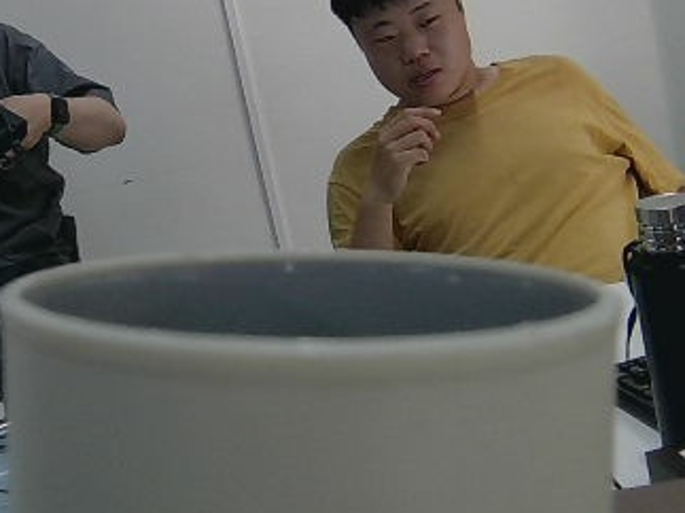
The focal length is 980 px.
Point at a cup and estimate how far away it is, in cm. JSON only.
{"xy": [319, 471], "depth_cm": 11.1}
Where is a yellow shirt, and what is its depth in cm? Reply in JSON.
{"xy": [539, 168], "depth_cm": 148.5}
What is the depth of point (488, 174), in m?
1.50
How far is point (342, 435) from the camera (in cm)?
11.0
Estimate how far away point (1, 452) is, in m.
1.13
